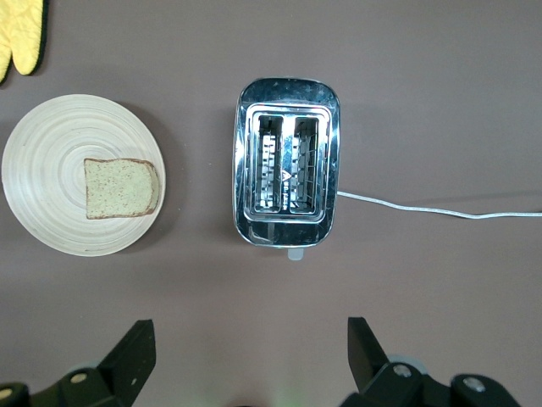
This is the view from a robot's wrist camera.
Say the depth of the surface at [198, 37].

Approximately 62.3cm.

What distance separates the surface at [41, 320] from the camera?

The surface at [41, 320] sits about 67.7cm away.

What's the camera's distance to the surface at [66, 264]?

Close to 66.7cm.

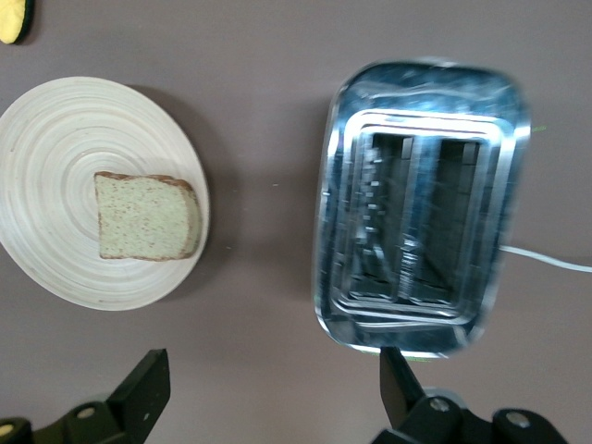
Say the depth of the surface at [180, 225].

Approximately 44.1cm.

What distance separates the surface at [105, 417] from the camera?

The surface at [105, 417] sits about 10.1cm away.

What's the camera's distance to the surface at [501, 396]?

Close to 51.6cm.

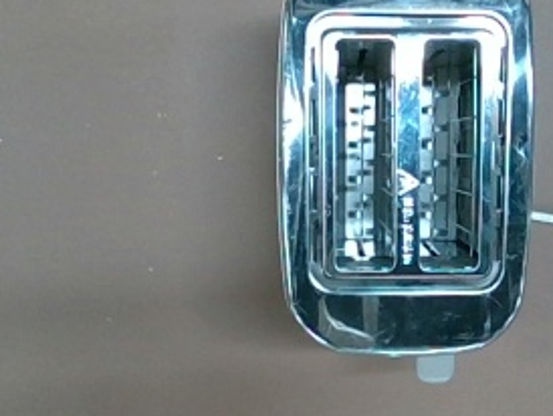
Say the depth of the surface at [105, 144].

Approximately 66.1cm.

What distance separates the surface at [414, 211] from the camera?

The surface at [414, 211] sits about 47.1cm away.

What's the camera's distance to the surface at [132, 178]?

Close to 66.1cm.

